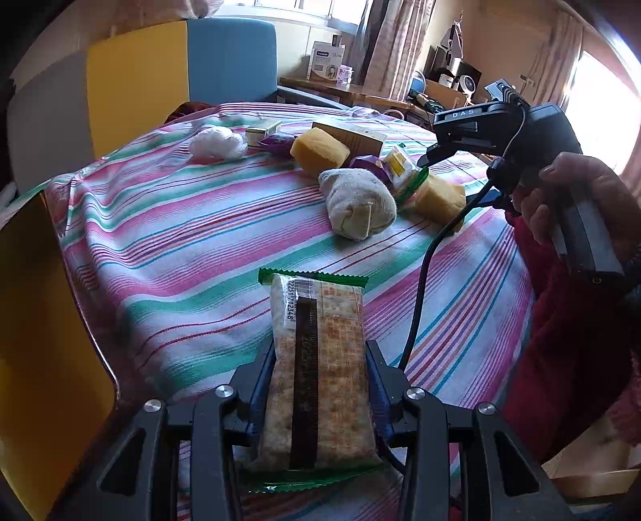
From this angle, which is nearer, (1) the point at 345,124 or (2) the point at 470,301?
(2) the point at 470,301

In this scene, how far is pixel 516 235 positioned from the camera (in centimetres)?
25.8

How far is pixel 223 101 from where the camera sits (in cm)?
68.9

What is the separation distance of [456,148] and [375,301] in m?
0.169

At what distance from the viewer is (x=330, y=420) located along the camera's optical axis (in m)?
0.087

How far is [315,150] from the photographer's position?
0.232 meters

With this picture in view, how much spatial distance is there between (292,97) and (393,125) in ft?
1.503

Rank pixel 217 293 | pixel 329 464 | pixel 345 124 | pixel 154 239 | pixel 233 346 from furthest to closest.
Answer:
pixel 345 124, pixel 154 239, pixel 217 293, pixel 233 346, pixel 329 464

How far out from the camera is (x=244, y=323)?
0.131m

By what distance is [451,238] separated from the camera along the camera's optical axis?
0.233 m

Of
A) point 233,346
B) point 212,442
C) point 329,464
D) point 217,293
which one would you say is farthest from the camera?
point 217,293

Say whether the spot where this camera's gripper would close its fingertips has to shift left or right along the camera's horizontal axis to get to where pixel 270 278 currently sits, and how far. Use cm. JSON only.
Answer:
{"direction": "left", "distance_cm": 2.6}

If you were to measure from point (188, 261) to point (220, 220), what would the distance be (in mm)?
50

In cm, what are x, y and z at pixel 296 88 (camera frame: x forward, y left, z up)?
(97.5, 11.3, 98.1)

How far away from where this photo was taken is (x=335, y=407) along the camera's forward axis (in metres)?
0.091

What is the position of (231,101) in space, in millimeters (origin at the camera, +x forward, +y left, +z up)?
(706, 331, 679)

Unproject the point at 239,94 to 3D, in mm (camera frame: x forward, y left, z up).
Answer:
(707, 303, 710)

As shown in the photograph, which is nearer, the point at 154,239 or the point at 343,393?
the point at 343,393

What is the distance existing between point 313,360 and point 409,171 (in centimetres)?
21.4

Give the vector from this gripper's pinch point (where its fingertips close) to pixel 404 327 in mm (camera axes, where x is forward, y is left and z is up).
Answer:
(20, -55, 5)

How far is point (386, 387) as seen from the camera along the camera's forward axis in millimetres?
83

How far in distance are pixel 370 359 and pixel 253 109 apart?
50.9cm

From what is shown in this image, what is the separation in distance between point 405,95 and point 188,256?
1.862 meters

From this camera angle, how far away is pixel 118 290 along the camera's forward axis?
0.114 m

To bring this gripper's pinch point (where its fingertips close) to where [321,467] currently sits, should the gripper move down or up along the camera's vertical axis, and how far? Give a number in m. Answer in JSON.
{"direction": "down", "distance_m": 0.038}

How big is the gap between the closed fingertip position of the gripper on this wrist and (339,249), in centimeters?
8.4

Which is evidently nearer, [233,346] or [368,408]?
[368,408]
